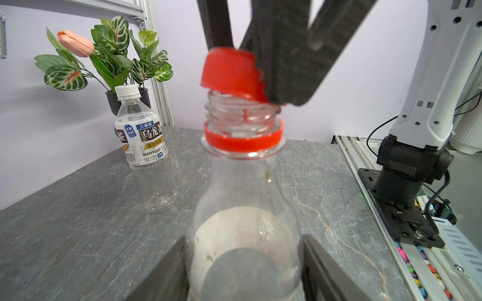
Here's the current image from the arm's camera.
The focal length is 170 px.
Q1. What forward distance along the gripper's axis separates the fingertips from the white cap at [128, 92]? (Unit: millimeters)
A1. 187 mm

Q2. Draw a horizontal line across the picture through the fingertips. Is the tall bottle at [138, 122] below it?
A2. no

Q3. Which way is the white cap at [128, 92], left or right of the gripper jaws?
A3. left

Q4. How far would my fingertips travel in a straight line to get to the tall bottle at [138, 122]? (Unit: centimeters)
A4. 23.7 cm

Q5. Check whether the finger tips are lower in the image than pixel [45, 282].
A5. no

